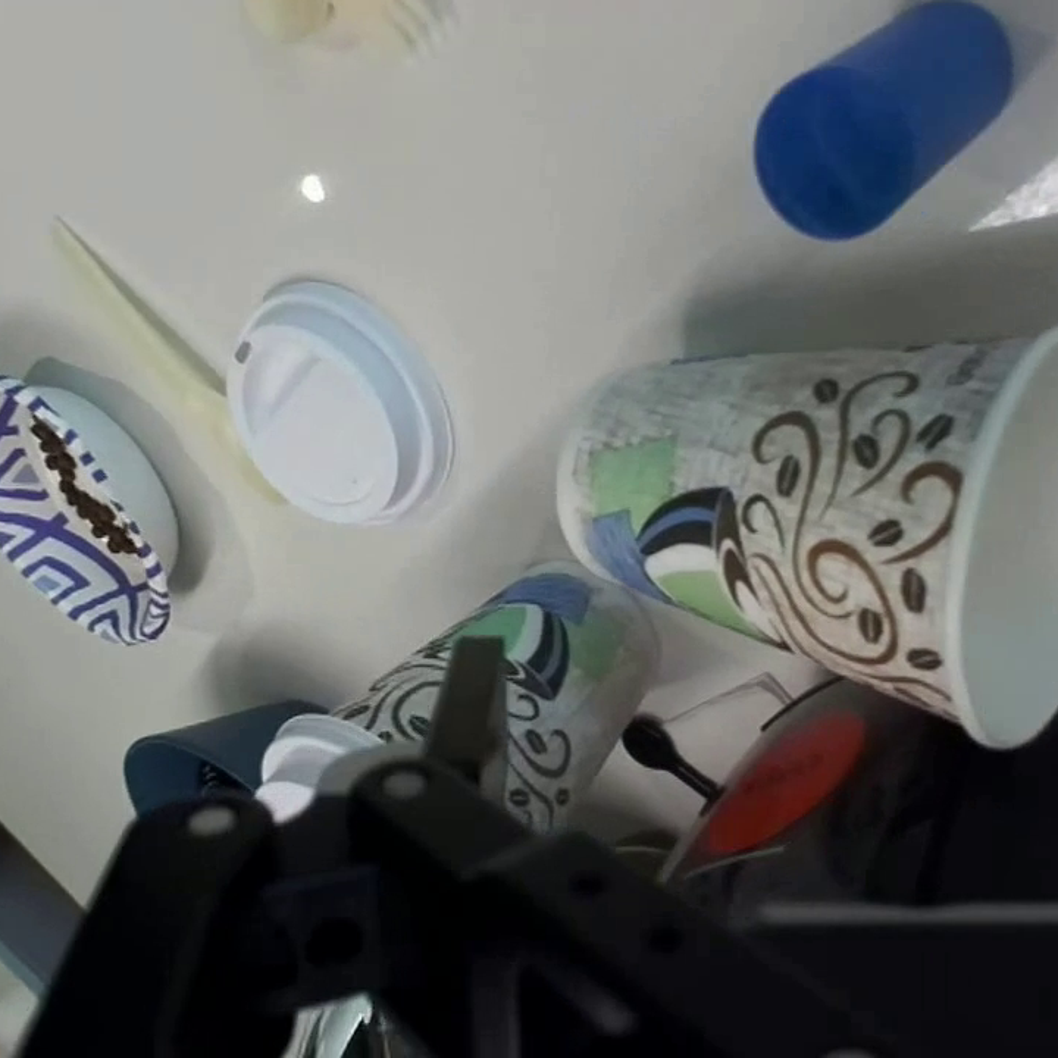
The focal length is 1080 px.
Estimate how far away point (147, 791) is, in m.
0.551
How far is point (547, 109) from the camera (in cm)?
28.6
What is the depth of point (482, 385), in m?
0.357
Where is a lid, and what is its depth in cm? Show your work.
Pixel: (334, 394)
Opposite edges: (256, 314), (416, 506)
Size in pixels = sqrt((416 - 256)**2 + (506 - 314)**2) = 250 px
True size ~ 8.6 cm
Depth = focal length * true size / size in pixels = 1080 * 8.6 / 250 = 37.2 cm
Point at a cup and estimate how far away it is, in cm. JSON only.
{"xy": [857, 497], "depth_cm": 20.7}
